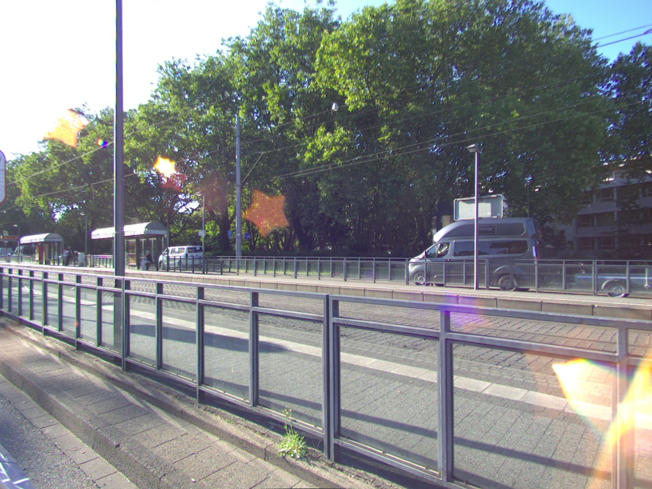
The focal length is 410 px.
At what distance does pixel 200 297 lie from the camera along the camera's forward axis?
13.6 meters

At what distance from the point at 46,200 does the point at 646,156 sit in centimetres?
6573

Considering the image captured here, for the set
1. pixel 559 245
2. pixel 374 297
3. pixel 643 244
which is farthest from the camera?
pixel 643 244

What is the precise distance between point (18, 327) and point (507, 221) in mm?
14462

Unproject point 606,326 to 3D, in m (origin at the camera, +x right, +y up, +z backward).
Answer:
(5.60, -1.60, -8.37)

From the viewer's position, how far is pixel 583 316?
360 inches

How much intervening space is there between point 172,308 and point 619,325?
10.3 meters

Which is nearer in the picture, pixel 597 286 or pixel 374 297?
pixel 374 297

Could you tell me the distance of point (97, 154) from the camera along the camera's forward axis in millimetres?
44607

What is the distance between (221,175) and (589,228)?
1973 inches

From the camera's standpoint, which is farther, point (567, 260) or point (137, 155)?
point (137, 155)

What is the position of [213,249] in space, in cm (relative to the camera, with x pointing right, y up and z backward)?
(-1400, -63, -5007)

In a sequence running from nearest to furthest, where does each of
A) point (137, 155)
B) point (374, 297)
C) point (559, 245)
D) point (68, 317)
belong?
point (68, 317) → point (374, 297) → point (559, 245) → point (137, 155)

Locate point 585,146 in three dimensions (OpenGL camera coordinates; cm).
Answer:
(1351, 494, -2171)

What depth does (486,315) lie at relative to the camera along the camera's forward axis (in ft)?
31.9

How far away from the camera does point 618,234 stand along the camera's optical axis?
48.8 metres

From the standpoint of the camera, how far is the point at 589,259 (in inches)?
452

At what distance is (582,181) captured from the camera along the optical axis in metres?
21.8

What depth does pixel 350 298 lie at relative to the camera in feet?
42.8

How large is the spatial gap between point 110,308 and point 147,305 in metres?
2.98

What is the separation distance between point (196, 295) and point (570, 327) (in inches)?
440

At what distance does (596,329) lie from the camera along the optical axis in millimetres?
8099

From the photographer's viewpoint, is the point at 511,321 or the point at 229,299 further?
the point at 229,299
